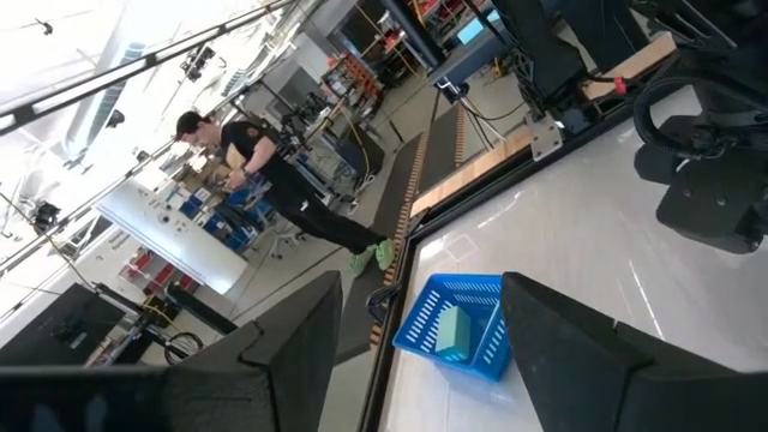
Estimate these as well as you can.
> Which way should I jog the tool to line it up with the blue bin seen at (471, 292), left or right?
Right for the blue bin.
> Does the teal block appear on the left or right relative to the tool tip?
I'm going with right.
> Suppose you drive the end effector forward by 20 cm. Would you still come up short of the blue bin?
yes
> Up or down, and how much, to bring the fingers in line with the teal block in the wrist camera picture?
Around 23.3 cm down, I think.
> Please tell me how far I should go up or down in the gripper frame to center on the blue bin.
Should be 20.7 cm down.
